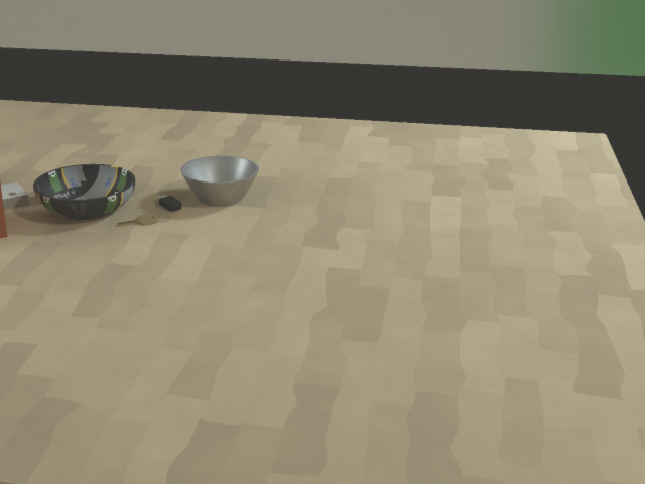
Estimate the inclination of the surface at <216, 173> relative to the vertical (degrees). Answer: 29°
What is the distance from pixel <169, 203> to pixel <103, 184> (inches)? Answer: 4 inches
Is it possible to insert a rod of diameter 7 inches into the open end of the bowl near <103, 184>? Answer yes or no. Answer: no
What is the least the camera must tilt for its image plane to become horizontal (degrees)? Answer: 65°
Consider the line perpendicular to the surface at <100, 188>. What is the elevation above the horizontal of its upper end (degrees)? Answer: 48°
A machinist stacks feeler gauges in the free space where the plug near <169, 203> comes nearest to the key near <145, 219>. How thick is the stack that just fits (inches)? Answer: 1 inch
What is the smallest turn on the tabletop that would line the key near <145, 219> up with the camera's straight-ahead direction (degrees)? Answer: 44°
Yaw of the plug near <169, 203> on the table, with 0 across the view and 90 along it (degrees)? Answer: 52°
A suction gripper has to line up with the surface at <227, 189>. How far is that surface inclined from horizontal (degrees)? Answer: 64°
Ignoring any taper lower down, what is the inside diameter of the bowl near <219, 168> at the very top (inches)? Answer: 4 inches
